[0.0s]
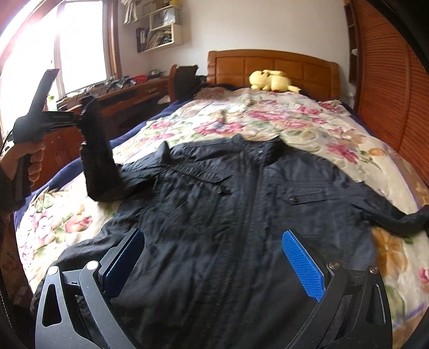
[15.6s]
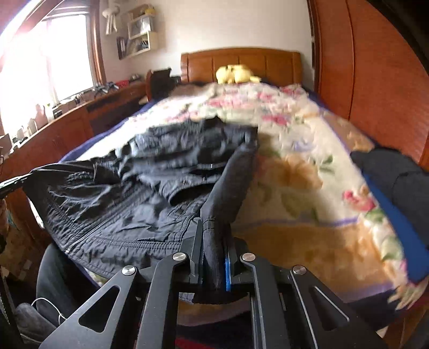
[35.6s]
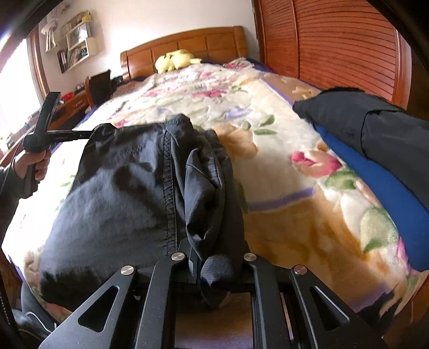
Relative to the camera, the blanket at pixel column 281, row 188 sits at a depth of 0.206m.
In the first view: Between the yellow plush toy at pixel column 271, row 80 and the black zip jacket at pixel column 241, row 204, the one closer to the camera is the black zip jacket.
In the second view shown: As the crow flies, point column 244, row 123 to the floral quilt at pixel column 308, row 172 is 0.403m.
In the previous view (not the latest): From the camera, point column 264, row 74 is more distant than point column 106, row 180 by 1.175m.
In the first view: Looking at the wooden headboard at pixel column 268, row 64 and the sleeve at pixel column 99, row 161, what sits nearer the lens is the sleeve.
